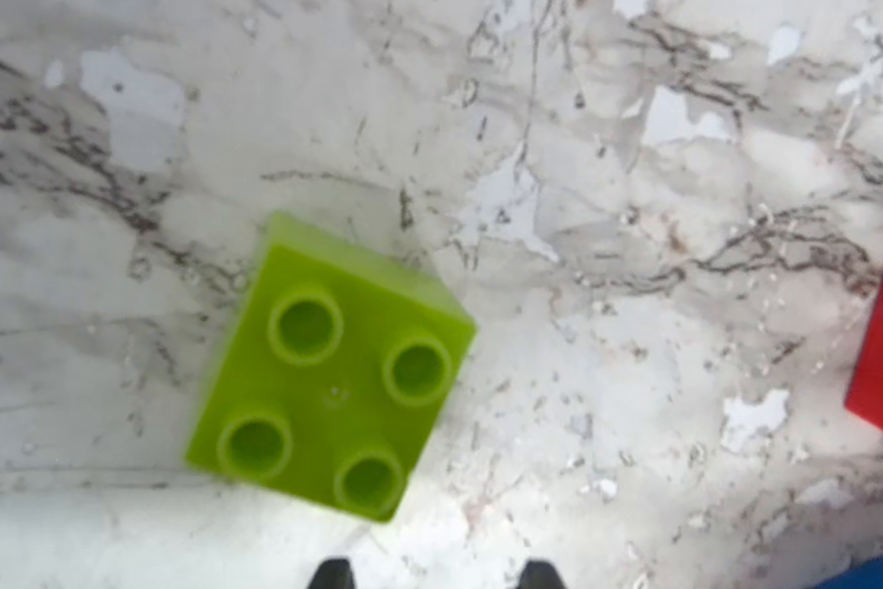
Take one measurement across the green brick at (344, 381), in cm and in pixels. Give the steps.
True size ≈ 3.0 cm
Edges: (228, 336), (436, 417)
Apparent size = √((436 − 228)² + (417 − 336)²) = 223 px
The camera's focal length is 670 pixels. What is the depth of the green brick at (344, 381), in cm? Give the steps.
Depth = focal length × true size ÷ apparent size = 670 × 3.0 ÷ 223 = 9.0 cm
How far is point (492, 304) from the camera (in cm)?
11.5
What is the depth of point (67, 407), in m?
0.10
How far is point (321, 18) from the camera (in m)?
0.10
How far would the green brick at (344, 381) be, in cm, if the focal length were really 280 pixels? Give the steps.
Depth = focal length × true size ÷ apparent size = 280 × 3.0 ÷ 223 = 3.8 cm
